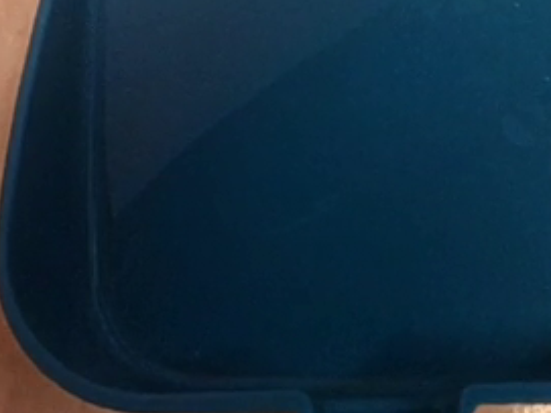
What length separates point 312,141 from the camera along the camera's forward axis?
0.129 m

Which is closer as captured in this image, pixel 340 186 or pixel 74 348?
pixel 74 348

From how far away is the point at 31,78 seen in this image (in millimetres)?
115

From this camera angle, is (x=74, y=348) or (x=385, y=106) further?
(x=385, y=106)

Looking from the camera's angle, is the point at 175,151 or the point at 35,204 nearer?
the point at 35,204

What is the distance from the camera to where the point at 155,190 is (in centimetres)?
13.1

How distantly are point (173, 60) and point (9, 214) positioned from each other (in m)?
0.049

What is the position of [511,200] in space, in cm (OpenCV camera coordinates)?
(4.1, -0.1, 12.2)

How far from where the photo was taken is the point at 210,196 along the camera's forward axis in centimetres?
12.9

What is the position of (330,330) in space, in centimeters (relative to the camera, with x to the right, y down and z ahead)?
(0.9, 2.1, 11.9)

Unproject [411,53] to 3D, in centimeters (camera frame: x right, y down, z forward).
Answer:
(2.5, -2.9, 13.0)

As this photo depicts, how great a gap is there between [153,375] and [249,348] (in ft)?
0.055

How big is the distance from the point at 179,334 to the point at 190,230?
1.9 centimetres

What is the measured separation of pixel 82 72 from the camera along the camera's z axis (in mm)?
134

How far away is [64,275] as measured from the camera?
0.117 metres

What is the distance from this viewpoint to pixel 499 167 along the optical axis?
0.405ft

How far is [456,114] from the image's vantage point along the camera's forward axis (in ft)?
0.415

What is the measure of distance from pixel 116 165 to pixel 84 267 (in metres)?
0.020

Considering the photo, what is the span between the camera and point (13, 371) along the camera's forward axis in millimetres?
139

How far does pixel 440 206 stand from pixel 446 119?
0.054ft
